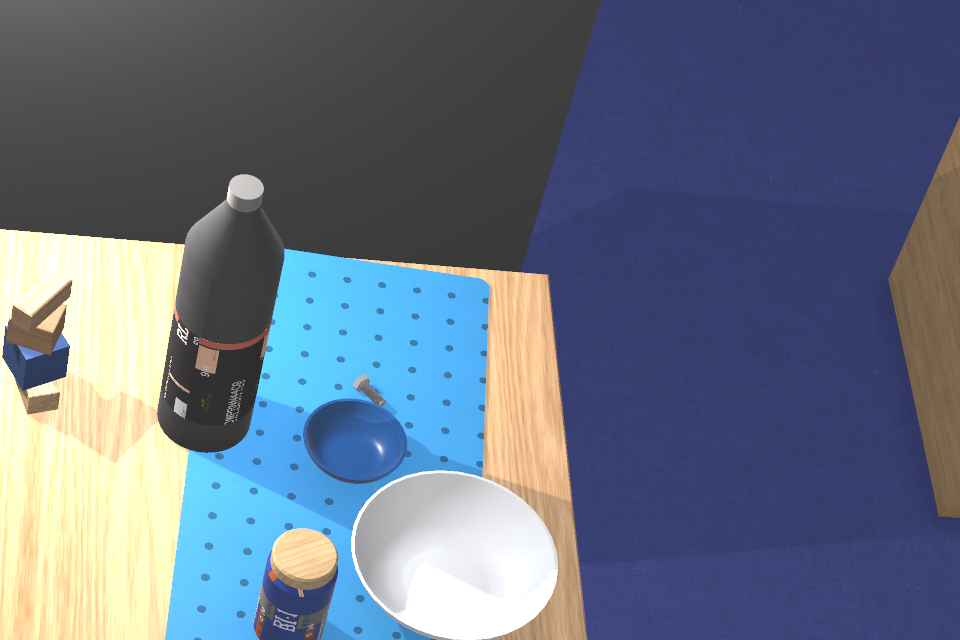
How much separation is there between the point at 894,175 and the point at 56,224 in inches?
61.59

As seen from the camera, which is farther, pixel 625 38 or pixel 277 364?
pixel 625 38

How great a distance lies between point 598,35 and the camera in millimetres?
4211

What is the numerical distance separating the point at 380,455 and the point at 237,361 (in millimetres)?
195

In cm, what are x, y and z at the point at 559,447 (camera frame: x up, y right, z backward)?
(-12.2, 7.6, -272.6)

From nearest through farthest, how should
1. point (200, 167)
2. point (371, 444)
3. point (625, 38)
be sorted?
point (371, 444)
point (200, 167)
point (625, 38)

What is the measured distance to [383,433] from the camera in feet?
8.772

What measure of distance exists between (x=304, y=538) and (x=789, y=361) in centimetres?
151.2

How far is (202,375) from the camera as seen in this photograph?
2.556m

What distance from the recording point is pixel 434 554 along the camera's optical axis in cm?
260.3

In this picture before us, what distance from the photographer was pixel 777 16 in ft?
14.166

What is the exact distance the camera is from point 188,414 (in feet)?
8.531

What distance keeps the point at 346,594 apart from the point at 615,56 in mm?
1777

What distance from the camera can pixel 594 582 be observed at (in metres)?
3.530

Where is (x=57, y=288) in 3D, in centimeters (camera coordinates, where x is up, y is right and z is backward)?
(2.8, -38.2, -256.9)

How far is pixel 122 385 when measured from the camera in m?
2.674

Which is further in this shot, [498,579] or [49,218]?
[49,218]
